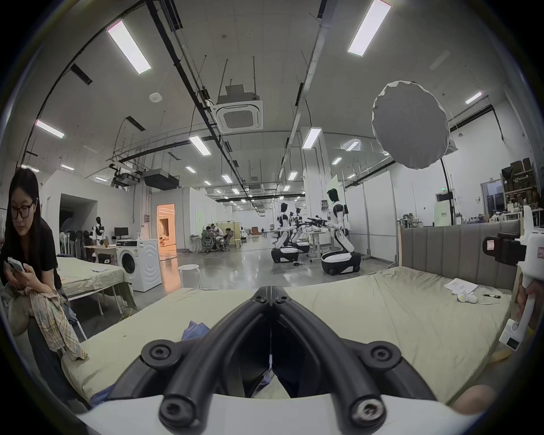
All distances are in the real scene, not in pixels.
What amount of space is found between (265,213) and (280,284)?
20.902ft

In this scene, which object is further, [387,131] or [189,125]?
[189,125]

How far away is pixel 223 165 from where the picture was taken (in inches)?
322.33

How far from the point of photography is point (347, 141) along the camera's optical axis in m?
7.321

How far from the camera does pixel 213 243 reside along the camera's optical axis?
6.823 metres

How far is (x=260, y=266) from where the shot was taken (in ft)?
13.266

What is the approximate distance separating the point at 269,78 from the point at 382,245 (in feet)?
17.932

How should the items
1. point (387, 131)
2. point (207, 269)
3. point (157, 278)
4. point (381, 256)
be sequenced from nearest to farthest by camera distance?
1. point (387, 131)
2. point (157, 278)
3. point (381, 256)
4. point (207, 269)

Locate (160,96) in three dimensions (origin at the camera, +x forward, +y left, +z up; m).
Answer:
(1.836, 1.985, 2.160)

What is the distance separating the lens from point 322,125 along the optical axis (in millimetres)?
6249

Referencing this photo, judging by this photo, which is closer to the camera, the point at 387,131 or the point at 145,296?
the point at 387,131

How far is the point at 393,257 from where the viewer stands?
2459mm

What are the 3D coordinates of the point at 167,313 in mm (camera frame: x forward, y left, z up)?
(685, 594, -544)

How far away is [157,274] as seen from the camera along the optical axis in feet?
7.555

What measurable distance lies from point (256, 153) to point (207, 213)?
13.758 ft

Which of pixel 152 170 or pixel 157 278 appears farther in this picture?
pixel 152 170

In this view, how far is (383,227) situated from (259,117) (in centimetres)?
351.4

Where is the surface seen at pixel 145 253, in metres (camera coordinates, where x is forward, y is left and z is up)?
(2.052, 2.054, -0.575)

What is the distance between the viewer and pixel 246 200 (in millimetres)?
8721

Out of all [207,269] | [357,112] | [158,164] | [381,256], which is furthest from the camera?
[158,164]

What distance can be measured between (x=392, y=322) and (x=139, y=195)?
29.506 ft

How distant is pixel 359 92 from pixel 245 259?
7034mm

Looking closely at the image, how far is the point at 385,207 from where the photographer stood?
2.682 metres
